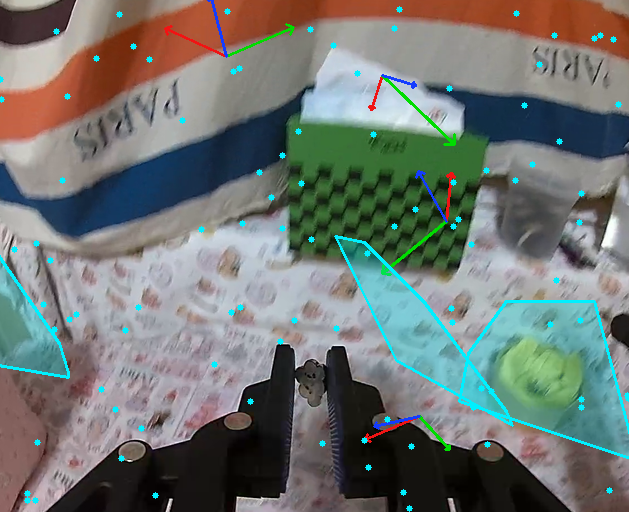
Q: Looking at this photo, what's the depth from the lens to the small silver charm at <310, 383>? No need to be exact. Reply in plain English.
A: Around 12 cm.
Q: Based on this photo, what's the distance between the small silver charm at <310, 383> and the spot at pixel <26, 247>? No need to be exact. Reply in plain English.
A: approx 52 cm
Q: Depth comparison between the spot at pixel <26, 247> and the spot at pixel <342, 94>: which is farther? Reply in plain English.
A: I'd go with the spot at pixel <26, 247>.
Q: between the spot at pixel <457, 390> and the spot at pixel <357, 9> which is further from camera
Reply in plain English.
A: Farther: the spot at pixel <457, 390>
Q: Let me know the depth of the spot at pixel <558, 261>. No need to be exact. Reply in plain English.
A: 35 cm, roughly.
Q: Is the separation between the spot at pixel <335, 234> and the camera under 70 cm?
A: yes
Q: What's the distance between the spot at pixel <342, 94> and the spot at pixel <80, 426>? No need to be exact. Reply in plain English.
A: Looks like 44 cm.
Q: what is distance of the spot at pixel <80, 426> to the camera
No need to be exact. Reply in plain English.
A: Around 27 cm.
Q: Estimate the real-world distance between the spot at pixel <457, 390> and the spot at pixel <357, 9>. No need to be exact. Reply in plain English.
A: Somewhere around 44 cm.
